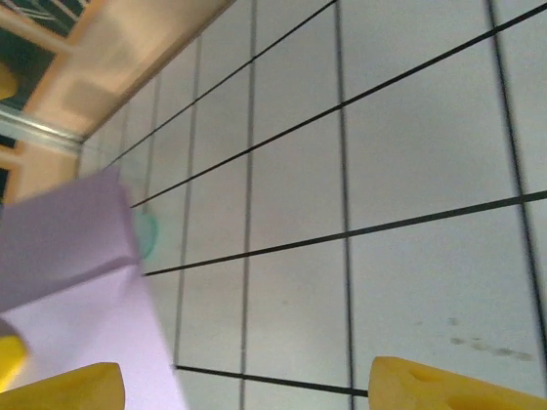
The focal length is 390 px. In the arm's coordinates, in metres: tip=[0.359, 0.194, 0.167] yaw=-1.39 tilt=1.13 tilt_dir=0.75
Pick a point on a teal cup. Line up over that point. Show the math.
Teal cup: pixel (147, 231)
Spot straight below the gripper: (481, 386)
Error right in the picture: about -0.306 m
Error up in the picture: about 0.181 m
Picture right, in the arm's axes = (cos(yaw), sin(yaw)) = (cos(-1.39), sin(-1.39)) = (0.180, -0.984)
Picture up, in the arm's axes = (-sin(yaw), cos(yaw)) = (0.984, 0.180)
Move = error right * picture right + error up * picture up = -0.306 * (0.180, -0.984) + 0.181 * (0.984, 0.180) = (0.123, 0.334) m
Target = tip + move = (0.359, 0.194) + (0.123, 0.334) = (0.482, 0.528) m
Length of the move = sqrt(0.123^2 + 0.334^2) = 0.356 m
Lined up to begin with (within 0.02 m)? 0.356 >= 0.02, so no
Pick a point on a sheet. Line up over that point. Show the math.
Sheet: pixel (79, 293)
Spot straight below the gripper: (481, 386)
Error right in the picture: about -0.148 m
Error up in the picture: about 0.053 m
Picture right, in the arm's axes = (cos(yaw), sin(yaw)) = (cos(-1.39), sin(-1.39)) = (0.180, -0.984)
Picture up, in the arm's axes = (-sin(yaw), cos(yaw)) = (0.984, 0.180)
Move = error right * picture right + error up * picture up = -0.148 * (0.180, -0.984) + 0.053 * (0.984, 0.180) = (0.026, 0.155) m
Target = tip + move = (0.359, 0.194) + (0.026, 0.155) = (0.385, 0.349) m
Length of the move = sqrt(0.026^2 + 0.155^2) = 0.157 m
Lined up to begin with (within 0.02 m)? 0.157 >= 0.02, so no
